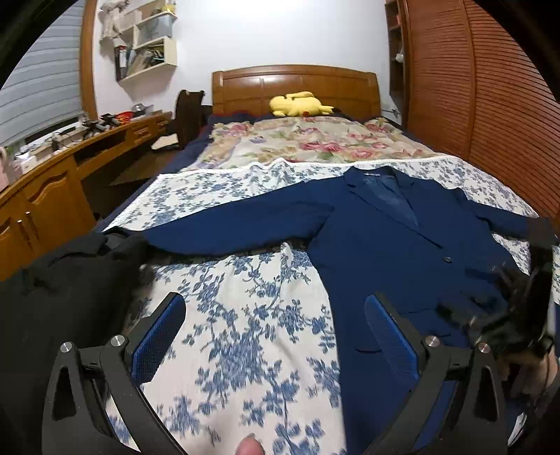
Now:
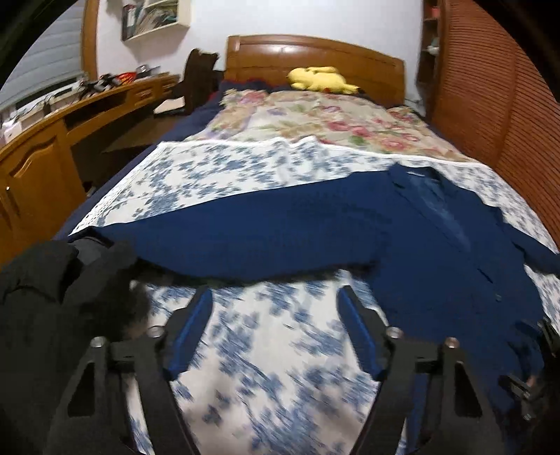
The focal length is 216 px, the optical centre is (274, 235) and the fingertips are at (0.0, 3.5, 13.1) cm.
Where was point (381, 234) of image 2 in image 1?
[319, 217]
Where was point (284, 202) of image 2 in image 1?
[250, 207]
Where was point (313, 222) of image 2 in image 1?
[269, 216]
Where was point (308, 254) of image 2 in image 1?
[261, 236]
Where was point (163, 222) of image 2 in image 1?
[165, 227]
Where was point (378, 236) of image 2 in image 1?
[315, 219]
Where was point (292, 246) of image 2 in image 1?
[251, 232]
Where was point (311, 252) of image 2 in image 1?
[264, 234]
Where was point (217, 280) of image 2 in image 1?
[200, 257]
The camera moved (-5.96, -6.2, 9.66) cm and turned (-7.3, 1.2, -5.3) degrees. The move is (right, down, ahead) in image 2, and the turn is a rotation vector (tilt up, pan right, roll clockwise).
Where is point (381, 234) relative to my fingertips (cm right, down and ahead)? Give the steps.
Match in image 1: (319, 217)
Lens distortion: too large to triangulate
Estimated depth ≈ 25.6 cm
Right of the camera ≈ 13.9 cm
Down from the camera ≈ -0.2 cm
From the fingertips = (right, down, depth) - fingertips = (13.9, -0.2, 25.6) - (0.0, 3.5, 13.1) = (13.9, -3.7, 12.5) cm
If I closed now, would that point be between the fingertips? no
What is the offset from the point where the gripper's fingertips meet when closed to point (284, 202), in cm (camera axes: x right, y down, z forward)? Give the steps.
Match in image 1: (250, 207)
Lens distortion: small
Corrected for the turn = (250, 207) rotated by (7.3, -1.2, 5.3) degrees = (249, 176)
Disparity in x = 249 - 284 = -35 px
Pixels from centre = 249 - 274 = -25 px
Depth = (focal length * move right - pixels from centre * move ahead) / disparity = (216 * (-5.96) - (-25) * 9.66) / (-35) = (-1287.36 - (-241.5)) / (-35) = -1045.86 / (-35) = 29.9 cm
Right of the camera = (x - centre x) * depth / focal length = (284 - 274) * 29.9 / 216 = 1.4 cm
Down from the camera = (y - centre y) * depth / focal length = (202 - 235) * 29.9 / 216 = -4.6 cm
From the fingertips = (right, down, depth) - fingertips = (1.4, -4.6, 29.9) - (0.0, 3.5, 13.1) = (1.4, -8.1, 16.8) cm
If I closed now, would that point be between the fingertips? no
